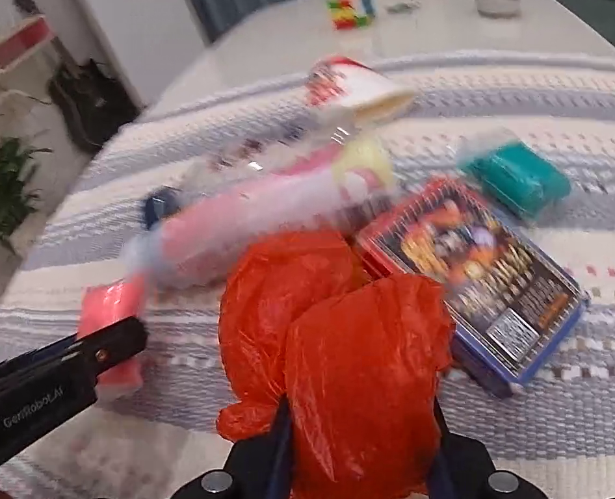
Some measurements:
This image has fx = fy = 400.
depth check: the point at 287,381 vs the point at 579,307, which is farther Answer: Farther: the point at 579,307
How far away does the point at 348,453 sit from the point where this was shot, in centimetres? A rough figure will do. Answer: I'd estimate 9 cm.
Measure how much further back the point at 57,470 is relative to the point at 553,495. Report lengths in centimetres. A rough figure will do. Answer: 8 cm farther.
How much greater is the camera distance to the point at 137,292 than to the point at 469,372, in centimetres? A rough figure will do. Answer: Looks like 5 cm.
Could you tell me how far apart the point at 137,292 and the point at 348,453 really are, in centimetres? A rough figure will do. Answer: Looks like 16 cm.
